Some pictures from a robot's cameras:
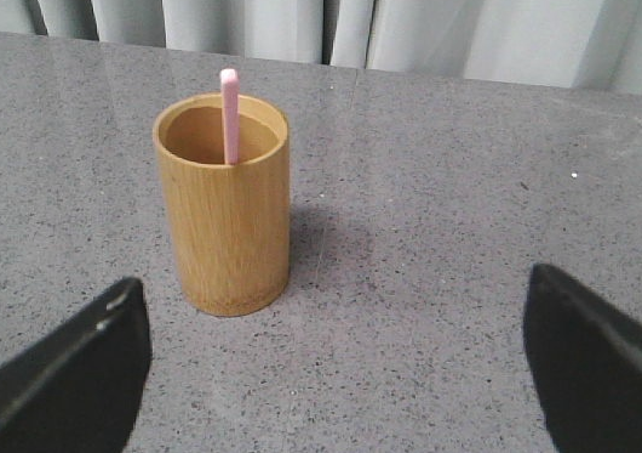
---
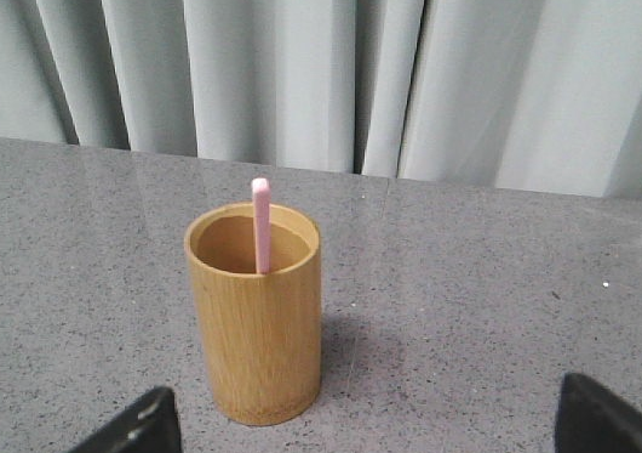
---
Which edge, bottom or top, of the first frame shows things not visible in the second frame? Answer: bottom
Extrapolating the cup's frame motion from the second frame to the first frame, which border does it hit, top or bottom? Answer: top
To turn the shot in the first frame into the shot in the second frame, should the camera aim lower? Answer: no
